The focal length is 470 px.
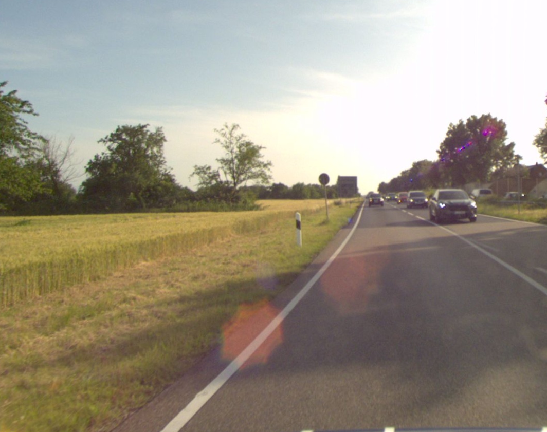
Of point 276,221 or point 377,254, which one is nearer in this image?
point 377,254

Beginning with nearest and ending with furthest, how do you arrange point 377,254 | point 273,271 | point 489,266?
point 489,266, point 273,271, point 377,254

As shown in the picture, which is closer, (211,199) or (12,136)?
(12,136)

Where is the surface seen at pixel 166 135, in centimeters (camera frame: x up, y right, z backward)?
(741, -901, -4640)

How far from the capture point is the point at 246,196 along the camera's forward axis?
4434cm

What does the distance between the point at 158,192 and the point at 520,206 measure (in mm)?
29530

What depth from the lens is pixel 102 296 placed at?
994 cm

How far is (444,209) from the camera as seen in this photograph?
71.6ft

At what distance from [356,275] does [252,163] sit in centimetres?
3915

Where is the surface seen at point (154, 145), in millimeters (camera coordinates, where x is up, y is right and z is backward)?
(6022, -9298, -43242)

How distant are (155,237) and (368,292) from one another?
10041mm

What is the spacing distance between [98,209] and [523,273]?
3876cm

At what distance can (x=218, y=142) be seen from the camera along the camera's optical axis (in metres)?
46.6

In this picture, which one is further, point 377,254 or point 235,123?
point 235,123

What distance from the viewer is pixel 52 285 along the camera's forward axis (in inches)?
396

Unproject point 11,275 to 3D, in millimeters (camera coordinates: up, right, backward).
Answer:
(-958, -4117, -9176)

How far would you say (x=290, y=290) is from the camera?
8.49m

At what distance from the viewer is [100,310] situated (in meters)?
8.16

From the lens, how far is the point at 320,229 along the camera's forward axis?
2028 centimetres

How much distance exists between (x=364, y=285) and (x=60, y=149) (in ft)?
135

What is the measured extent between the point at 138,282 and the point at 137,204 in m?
31.5

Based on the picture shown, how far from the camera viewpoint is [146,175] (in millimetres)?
44499

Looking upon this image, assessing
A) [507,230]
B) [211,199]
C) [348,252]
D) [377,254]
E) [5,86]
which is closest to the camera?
[377,254]
